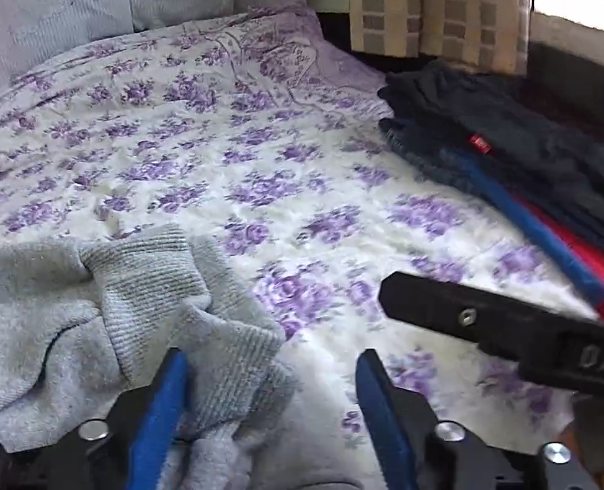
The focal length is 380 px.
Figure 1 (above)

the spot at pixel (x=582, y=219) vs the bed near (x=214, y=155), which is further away The bed near (x=214, y=155)
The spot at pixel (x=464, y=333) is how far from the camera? 0.116 m
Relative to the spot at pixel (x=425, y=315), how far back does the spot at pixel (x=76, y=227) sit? 0.198 m
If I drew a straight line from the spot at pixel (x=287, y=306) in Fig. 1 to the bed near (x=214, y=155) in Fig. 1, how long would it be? 0.275 m
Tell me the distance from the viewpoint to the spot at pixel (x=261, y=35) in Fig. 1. 0.694 m
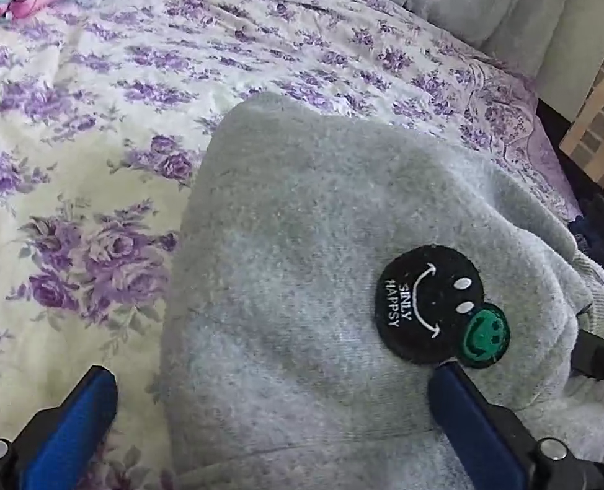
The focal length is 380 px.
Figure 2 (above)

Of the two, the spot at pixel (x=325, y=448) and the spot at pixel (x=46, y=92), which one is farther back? The spot at pixel (x=46, y=92)
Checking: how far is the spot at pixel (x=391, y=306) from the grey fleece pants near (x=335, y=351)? 0.022 m
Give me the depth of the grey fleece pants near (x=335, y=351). 0.095 m
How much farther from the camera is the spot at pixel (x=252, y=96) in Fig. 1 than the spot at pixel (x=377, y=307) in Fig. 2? 0.521 m
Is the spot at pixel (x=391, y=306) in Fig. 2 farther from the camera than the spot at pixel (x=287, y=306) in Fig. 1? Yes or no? No
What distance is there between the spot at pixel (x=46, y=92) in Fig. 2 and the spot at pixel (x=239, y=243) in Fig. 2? 0.221 m
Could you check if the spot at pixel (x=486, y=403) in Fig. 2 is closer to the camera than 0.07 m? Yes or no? No
